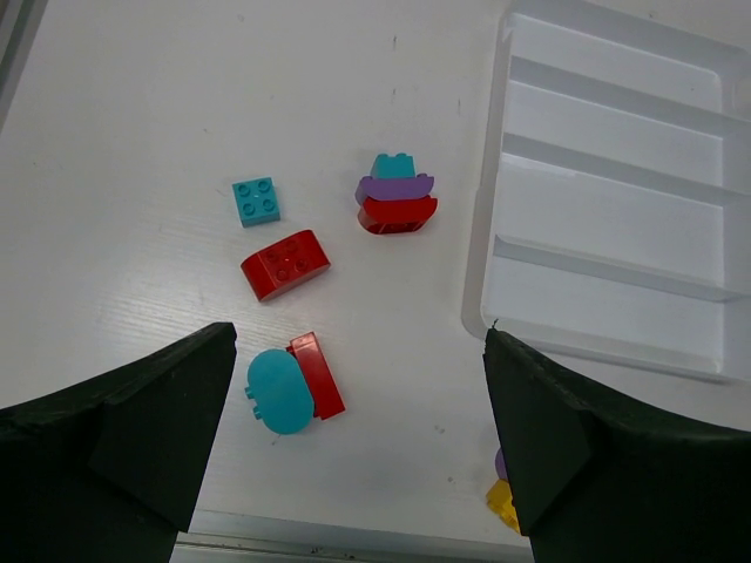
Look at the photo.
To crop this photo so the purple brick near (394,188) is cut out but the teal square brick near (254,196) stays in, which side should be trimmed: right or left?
Right
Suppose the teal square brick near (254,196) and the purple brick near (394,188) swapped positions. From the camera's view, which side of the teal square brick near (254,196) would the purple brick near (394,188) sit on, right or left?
Left
